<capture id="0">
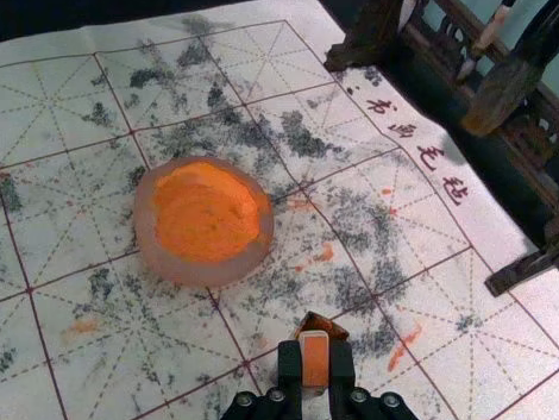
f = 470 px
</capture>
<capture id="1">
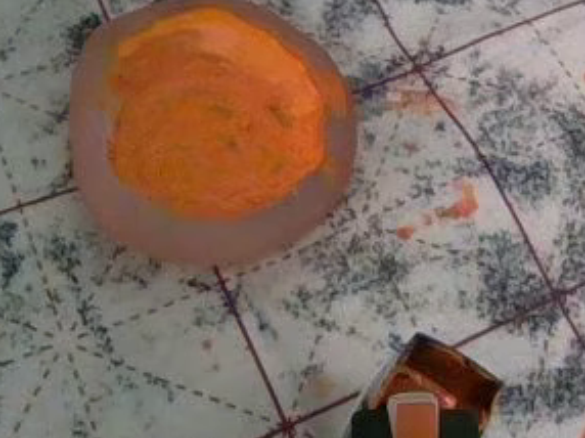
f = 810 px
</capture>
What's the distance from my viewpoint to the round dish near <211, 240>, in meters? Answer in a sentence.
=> The picture puts the round dish near <211, 240> at a depth of 0.251 m.
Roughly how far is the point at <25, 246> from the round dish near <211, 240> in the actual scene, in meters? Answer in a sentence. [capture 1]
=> The Euclidean distance from the point at <25, 246> to the round dish near <211, 240> measures 0.059 m.
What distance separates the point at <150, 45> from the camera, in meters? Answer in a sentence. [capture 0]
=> Measured from the camera, the point at <150, 45> is 0.429 m away.
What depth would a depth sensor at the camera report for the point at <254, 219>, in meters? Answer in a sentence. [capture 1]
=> The z-distance from the camera to the point at <254, 219> is 0.253 m.
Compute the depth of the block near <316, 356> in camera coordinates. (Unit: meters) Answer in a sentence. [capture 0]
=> Looking through the camera, the block near <316, 356> is about 0.152 m away.
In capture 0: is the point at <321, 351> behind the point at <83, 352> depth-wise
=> no
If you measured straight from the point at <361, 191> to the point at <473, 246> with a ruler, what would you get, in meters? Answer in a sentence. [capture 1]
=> The distance separating the point at <361, 191> and the point at <473, 246> is roughly 0.042 m.
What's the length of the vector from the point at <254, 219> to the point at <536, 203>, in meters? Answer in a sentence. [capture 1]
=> The distance of the point at <254, 219> from the point at <536, 203> is about 0.098 m.
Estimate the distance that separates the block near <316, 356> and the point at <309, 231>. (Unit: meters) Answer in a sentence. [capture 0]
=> The direct distance between the block near <316, 356> and the point at <309, 231> works out to 0.188 m.
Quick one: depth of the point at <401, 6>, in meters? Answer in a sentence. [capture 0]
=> The estimated depth of the point at <401, 6> from the camera is 0.392 m.
